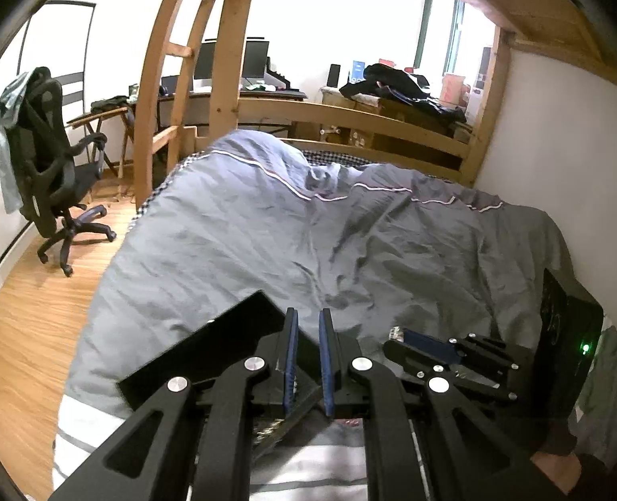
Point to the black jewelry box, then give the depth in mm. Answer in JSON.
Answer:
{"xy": [216, 349], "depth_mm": 222}

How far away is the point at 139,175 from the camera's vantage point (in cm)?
50.0

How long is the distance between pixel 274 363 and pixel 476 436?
2.78 inches

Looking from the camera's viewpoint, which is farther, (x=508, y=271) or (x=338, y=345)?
(x=508, y=271)

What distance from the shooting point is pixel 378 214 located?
496mm

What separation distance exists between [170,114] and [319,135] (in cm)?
121.8

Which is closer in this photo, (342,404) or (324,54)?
(342,404)

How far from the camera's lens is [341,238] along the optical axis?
43.8 centimetres

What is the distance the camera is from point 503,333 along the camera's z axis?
28.6cm

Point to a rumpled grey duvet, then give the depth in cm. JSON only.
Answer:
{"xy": [352, 241], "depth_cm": 43.8}

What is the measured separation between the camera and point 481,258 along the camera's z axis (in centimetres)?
42.6

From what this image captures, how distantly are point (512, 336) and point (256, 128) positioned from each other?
2.04 meters

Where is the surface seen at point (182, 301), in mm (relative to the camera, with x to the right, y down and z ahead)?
(-145, 58, 255)

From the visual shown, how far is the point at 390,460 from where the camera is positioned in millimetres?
38

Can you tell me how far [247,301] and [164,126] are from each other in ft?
6.74

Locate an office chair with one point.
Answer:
(52, 165)

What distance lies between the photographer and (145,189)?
1.728 feet

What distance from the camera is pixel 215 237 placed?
33.8 centimetres

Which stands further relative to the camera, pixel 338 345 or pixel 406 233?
pixel 406 233

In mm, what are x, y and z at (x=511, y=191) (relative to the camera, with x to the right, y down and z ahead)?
(860, -262, 768)
